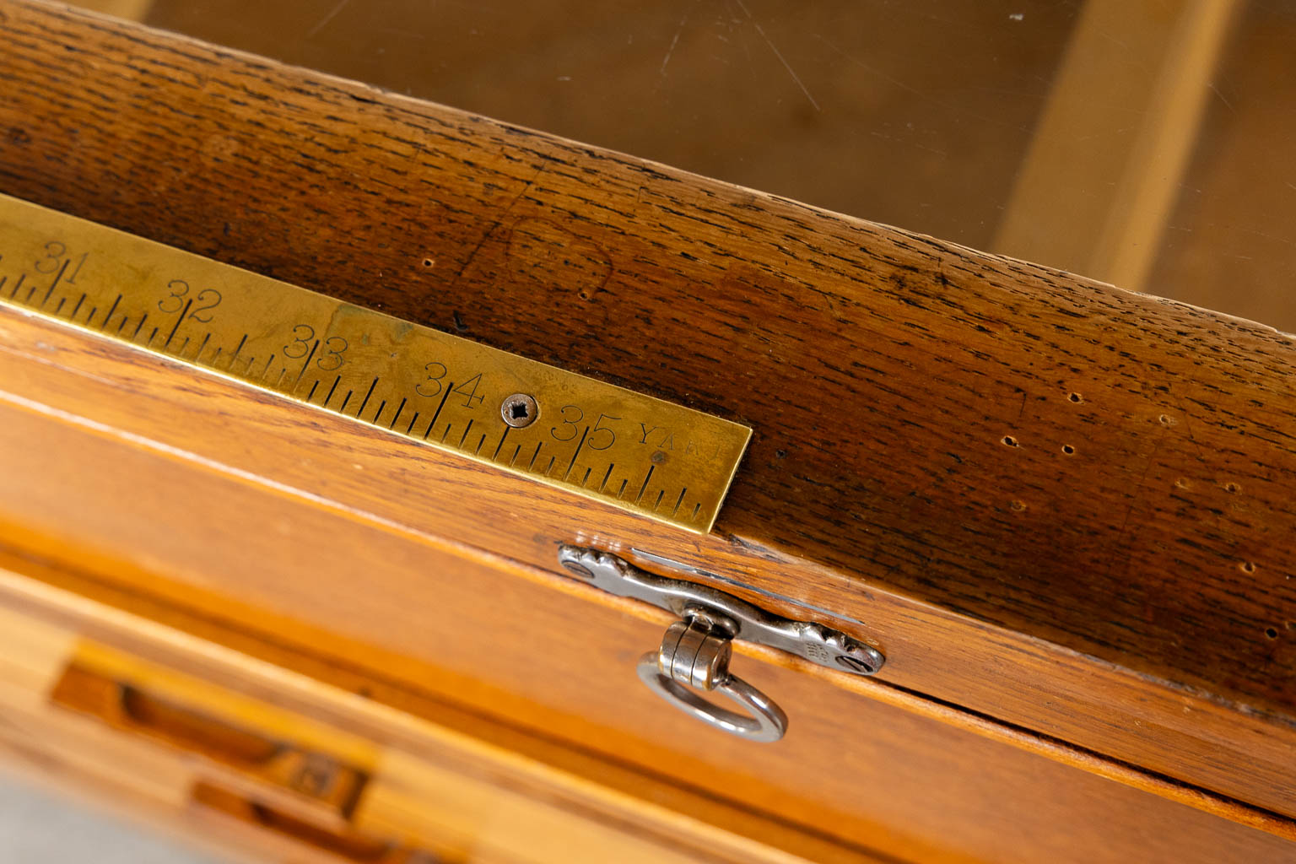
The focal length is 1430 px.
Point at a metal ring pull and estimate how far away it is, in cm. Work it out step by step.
Pixel: (709, 672)
Endpoints: (661, 640), (780, 737)
Apparent size = sqrt((780 - 661)^2 + (737 - 640)^2) = 154 px
Real size ≈ 2.7 cm
Distance from the camera = focal length * real size / apparent size = 1430 * 2.7 / 154 = 25.1 cm
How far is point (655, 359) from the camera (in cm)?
23.3
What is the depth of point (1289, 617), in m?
0.213
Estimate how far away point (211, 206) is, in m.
0.248
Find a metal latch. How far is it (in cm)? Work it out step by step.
Pixel: (715, 639)
Endpoints: (558, 561), (872, 672)
Apparent size = sqrt((872 - 558)^2 + (672 - 561)^2) = 333 px
Real size ≈ 5.8 cm
Distance from the camera = focal length * real size / apparent size = 1430 * 5.8 / 333 = 24.9 cm
